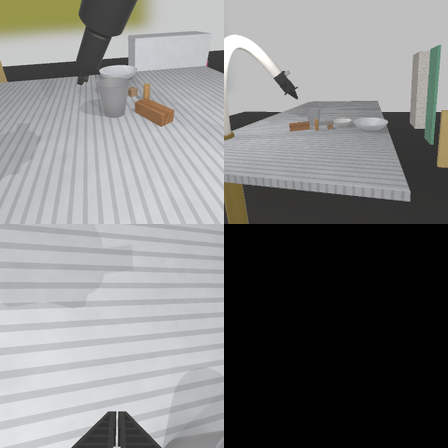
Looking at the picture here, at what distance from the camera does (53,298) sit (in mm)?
320

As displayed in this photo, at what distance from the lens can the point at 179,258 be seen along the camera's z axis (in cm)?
40.9

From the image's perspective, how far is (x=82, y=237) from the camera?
35.4 centimetres

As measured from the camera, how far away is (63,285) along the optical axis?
32.8 centimetres

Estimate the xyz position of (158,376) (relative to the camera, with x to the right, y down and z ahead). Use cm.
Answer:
(5.8, 4.9, 34.6)

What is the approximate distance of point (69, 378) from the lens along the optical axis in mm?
304

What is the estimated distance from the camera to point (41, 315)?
31.0cm

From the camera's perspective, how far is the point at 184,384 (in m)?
0.358

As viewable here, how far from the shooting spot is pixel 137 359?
340mm

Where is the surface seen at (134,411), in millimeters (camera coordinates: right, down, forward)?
(25, 86, 322)

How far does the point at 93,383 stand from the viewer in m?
0.312

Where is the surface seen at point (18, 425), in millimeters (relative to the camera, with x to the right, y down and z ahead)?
(-89, 85, 274)
